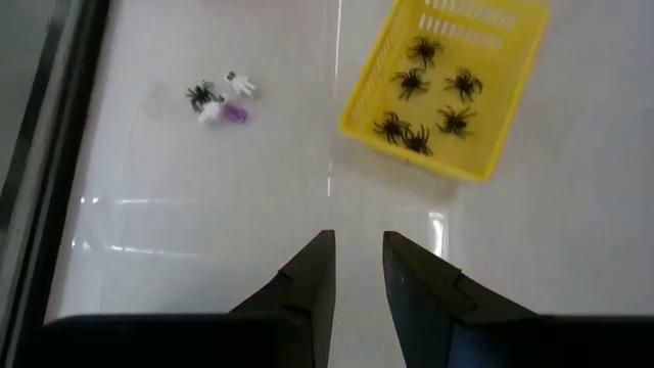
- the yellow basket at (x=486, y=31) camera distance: 28.0 centimetres.
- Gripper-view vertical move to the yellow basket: Up.
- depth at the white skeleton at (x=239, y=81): 31.5 centimetres.
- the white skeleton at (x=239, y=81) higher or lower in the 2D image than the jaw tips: Higher.
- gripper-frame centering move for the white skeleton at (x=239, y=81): 9.7 centimetres left, then 4.3 centimetres up.
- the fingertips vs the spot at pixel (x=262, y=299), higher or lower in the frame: Higher.
